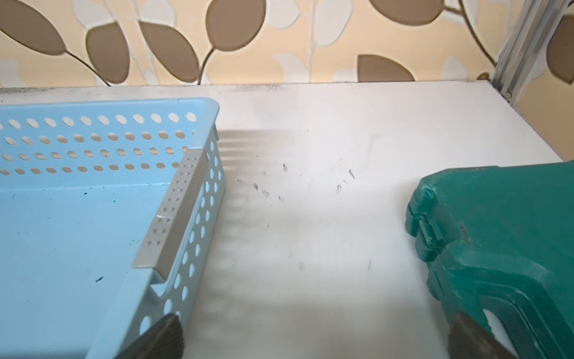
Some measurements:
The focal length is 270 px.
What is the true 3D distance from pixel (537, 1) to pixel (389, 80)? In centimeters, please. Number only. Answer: 20.4
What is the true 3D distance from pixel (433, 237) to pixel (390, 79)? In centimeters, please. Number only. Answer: 36.0
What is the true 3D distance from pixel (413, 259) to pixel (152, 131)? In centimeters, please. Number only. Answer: 24.1
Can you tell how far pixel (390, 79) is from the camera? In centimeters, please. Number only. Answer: 46.0
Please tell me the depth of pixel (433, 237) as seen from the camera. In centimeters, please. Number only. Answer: 17.4
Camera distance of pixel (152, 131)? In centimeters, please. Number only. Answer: 24.5
